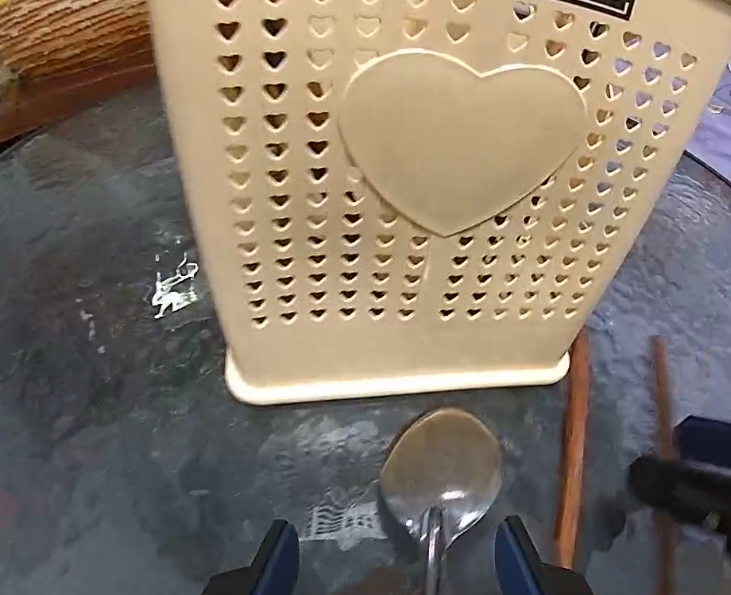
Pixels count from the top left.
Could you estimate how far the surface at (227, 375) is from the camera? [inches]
6.7 inches.

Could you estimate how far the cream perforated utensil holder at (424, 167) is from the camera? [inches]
4.4 inches.

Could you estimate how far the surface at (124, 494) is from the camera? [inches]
5.6 inches.

